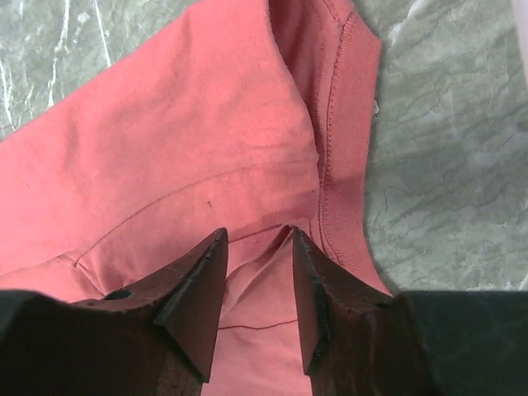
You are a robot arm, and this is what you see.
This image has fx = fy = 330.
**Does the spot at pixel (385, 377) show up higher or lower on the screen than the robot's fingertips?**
In the photo, the spot at pixel (385, 377) appears lower than the robot's fingertips.

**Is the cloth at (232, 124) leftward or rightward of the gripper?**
Easy: left.

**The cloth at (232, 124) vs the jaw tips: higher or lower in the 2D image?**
In the 2D image, the cloth at (232, 124) appears higher than the jaw tips.

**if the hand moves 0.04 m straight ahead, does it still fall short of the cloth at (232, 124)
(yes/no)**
yes

